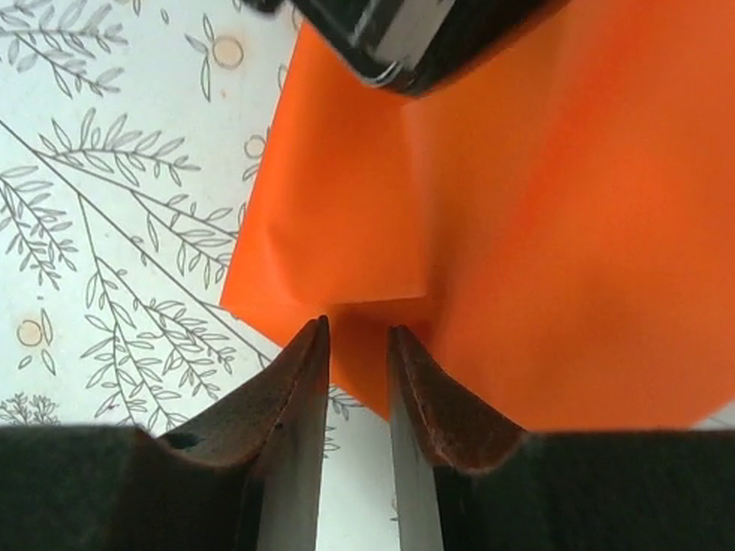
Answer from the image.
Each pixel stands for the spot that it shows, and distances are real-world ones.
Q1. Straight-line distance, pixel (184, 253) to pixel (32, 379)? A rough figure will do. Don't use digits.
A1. fifty-eight millimetres

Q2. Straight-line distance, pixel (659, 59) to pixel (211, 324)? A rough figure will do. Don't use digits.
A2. one hundred forty millimetres

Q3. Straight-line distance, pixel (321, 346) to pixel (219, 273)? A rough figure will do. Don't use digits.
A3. forty-two millimetres

